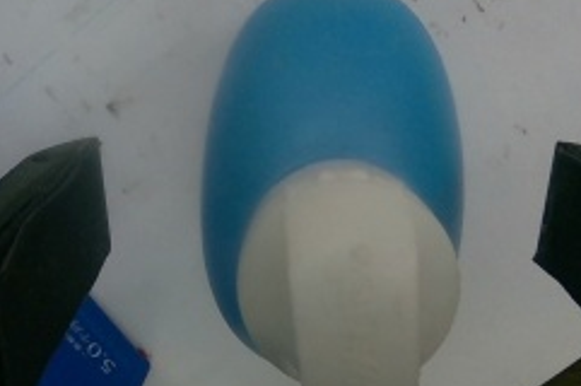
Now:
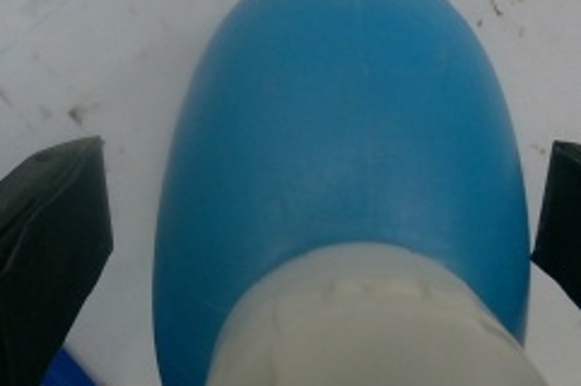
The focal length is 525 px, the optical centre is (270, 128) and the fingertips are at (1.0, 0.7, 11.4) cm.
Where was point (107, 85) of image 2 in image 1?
[139, 81]
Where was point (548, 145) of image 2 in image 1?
[544, 139]
